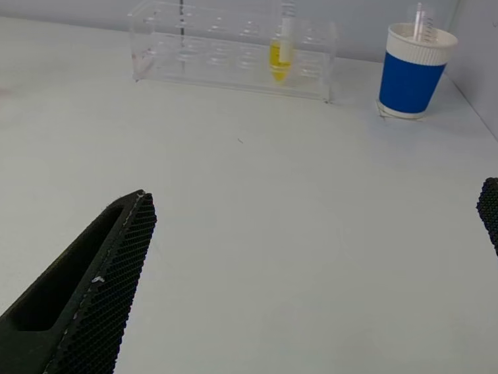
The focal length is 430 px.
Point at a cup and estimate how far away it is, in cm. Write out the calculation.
Location: (415, 58)
Endpoints: (405, 117), (421, 40)
Span in the image = sqrt((421 - 405)^2 + (117 - 40)^2) = 79 px
True span ≈ 8.7 cm
Distance from the camera = focal length * true span / span in the image = 430 * 8.7 / 79 = 47.4 cm
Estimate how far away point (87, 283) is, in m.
0.090
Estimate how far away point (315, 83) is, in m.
0.533
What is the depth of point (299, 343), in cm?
25.2
